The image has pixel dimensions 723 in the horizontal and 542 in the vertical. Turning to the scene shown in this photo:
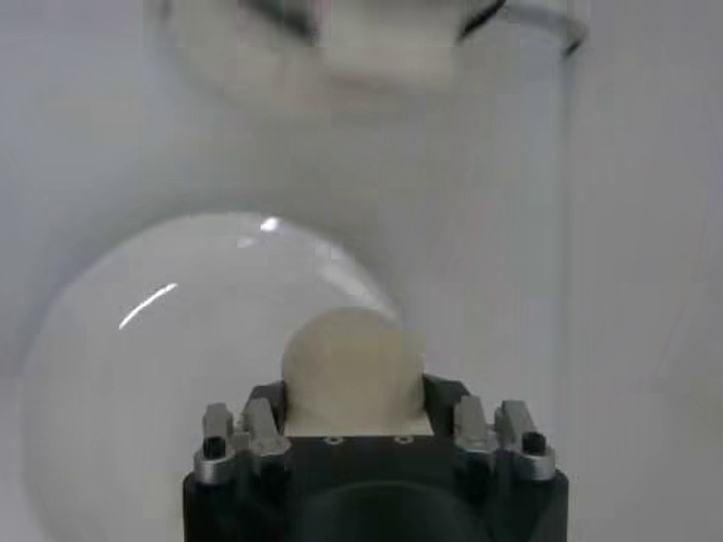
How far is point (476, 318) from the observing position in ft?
1.613

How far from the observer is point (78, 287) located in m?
0.353

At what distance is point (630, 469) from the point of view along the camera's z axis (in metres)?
0.490

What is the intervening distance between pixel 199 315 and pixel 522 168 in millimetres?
358

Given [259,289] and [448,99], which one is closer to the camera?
[259,289]

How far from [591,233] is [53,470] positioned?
1.769 ft

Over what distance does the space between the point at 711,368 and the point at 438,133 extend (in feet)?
1.297

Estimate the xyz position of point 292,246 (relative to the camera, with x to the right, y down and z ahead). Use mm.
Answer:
(-60, -21, 415)

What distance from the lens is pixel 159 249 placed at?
37.7 centimetres

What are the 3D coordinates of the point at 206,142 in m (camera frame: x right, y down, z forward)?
(-0.131, -0.108, 0.403)

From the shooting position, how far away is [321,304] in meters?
0.427

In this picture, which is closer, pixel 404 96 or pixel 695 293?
pixel 404 96

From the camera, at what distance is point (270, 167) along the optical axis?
42.2 cm

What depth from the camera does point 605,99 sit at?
21.14 inches

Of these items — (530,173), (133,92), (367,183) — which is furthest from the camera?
(530,173)

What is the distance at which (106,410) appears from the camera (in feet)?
1.183

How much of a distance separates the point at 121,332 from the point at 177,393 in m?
0.066

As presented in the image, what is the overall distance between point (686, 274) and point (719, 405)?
0.143 metres

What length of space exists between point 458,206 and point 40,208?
0.367 metres

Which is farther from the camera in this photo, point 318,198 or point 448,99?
point 448,99

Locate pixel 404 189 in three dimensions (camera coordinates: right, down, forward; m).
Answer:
(0.040, -0.078, 0.469)

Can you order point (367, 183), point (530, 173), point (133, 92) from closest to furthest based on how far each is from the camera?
point (133, 92) → point (367, 183) → point (530, 173)

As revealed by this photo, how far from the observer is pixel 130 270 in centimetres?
36.8
